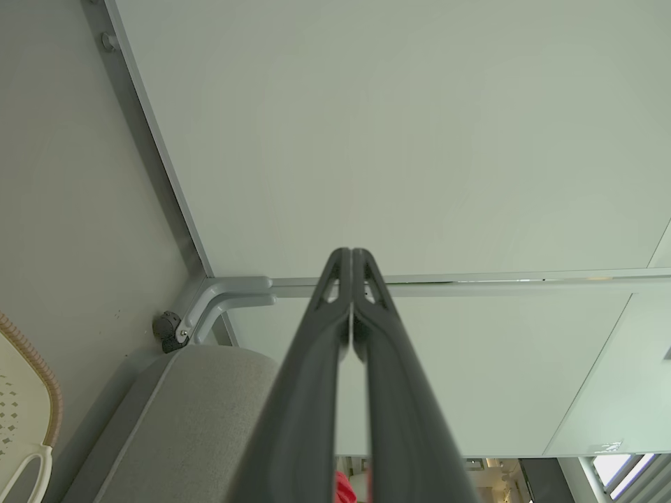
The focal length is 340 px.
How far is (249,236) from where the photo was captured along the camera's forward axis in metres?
0.878

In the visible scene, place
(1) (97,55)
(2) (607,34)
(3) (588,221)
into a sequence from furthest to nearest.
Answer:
(3) (588,221) → (1) (97,55) → (2) (607,34)

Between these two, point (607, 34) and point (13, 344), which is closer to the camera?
point (13, 344)

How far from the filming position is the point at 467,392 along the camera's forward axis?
3.981ft

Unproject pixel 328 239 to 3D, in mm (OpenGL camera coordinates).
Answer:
(-14, 31, -863)

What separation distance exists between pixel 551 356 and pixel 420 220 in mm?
688

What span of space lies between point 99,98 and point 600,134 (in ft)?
3.309

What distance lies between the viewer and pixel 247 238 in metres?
0.884

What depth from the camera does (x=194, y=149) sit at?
0.749 metres

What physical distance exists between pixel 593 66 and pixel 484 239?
0.405m

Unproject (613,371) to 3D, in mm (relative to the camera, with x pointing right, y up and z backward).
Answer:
(938, -406, -1117)

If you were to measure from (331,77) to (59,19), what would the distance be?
0.495 m

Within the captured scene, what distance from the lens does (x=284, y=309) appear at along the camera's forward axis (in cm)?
103.2

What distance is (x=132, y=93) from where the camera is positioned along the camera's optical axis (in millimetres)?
752

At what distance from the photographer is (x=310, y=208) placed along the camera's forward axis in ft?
2.676

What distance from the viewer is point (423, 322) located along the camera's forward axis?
101.7cm

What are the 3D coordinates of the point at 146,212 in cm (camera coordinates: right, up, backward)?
(-44.5, 9.3, -80.6)

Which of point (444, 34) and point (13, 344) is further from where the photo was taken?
point (444, 34)

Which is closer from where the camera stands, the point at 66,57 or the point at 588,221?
the point at 66,57

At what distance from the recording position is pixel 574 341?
3.369 feet

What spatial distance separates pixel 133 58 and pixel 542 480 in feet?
17.330

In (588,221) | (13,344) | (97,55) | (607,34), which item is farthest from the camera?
(588,221)

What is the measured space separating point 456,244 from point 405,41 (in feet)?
1.551
